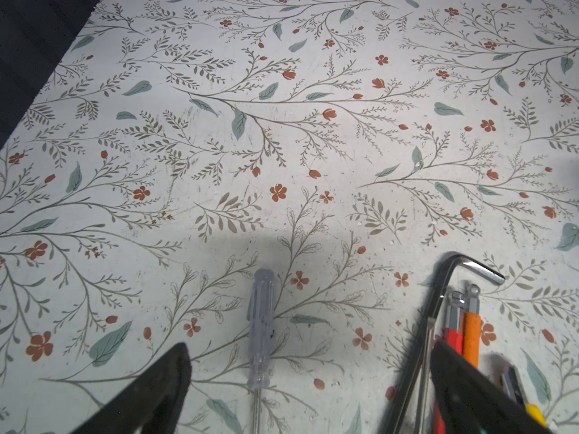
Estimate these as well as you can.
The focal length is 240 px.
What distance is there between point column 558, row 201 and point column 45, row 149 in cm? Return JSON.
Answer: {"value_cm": 50.5}
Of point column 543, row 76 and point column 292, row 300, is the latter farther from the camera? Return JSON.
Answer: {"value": false}
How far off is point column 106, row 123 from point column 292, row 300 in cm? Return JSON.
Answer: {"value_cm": 26.6}
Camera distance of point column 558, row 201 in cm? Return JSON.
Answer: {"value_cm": 20.7}
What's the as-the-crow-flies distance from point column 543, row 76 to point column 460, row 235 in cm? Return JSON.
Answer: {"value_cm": 24.2}
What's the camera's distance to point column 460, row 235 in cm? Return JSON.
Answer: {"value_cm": 20.3}
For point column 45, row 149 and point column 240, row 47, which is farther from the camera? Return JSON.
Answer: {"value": "point column 240, row 47"}
